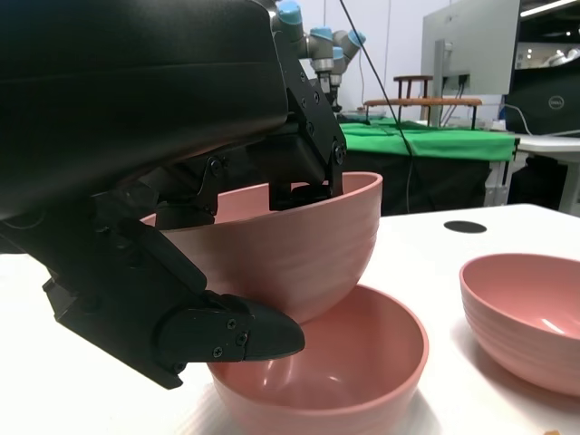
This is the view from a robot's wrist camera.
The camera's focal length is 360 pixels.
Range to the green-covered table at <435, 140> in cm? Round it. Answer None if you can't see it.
94
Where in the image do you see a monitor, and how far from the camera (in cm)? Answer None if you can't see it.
<469, 45>, 139 cm
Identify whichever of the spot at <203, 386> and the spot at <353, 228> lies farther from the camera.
spot at <203, 386>
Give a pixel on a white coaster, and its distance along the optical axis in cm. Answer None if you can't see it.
None
